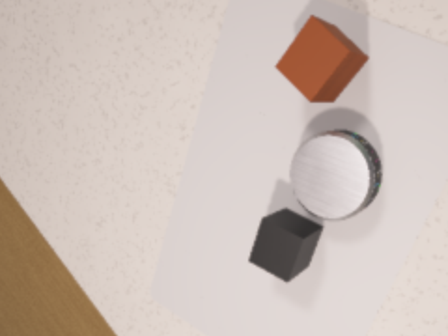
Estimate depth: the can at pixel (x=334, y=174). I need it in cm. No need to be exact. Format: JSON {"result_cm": 41}
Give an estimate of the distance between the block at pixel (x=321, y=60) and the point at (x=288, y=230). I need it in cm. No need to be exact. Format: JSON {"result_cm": 16}
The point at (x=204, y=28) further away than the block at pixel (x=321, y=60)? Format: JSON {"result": true}
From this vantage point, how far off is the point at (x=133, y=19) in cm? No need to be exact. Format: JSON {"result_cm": 57}
